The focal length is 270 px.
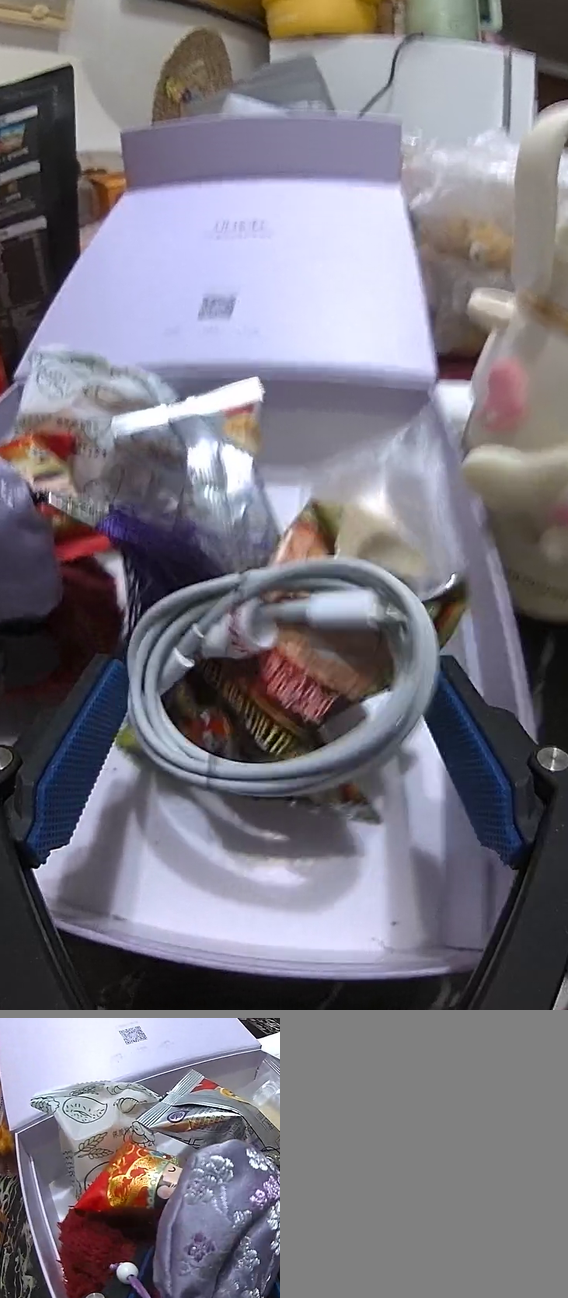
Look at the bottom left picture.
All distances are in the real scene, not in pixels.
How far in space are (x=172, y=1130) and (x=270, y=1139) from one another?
0.057m

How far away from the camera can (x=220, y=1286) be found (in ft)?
0.235

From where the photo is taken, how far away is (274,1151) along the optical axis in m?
0.133

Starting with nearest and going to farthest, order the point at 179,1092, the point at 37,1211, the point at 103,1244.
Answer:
the point at 103,1244 < the point at 37,1211 < the point at 179,1092

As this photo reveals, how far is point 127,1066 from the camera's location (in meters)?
0.189

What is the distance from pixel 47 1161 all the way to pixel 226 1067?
164 millimetres

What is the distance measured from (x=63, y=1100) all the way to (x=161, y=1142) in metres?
0.064

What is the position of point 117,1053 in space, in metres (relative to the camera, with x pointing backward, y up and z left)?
(-0.194, 0.080, 0.020)

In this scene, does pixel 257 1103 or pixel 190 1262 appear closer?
pixel 190 1262

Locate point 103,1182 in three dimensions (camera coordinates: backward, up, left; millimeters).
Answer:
(-112, -10, 16)

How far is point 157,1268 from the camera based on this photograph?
8.3 centimetres

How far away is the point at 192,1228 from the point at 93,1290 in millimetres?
51

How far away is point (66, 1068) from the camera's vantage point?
18.6 centimetres

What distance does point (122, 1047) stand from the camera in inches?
7.73

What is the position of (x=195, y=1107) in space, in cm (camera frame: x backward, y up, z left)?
(-15.8, 3.1, -3.3)

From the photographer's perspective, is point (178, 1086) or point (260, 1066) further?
point (260, 1066)

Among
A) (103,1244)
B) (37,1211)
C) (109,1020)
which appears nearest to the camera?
(103,1244)

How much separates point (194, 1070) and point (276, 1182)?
0.144m

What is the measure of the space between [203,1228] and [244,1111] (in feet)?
0.316

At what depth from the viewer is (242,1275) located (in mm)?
70

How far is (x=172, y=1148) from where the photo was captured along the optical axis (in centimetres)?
15.6

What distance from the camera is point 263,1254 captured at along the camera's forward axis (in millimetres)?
71

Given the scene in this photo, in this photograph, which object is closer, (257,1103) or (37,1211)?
(37,1211)
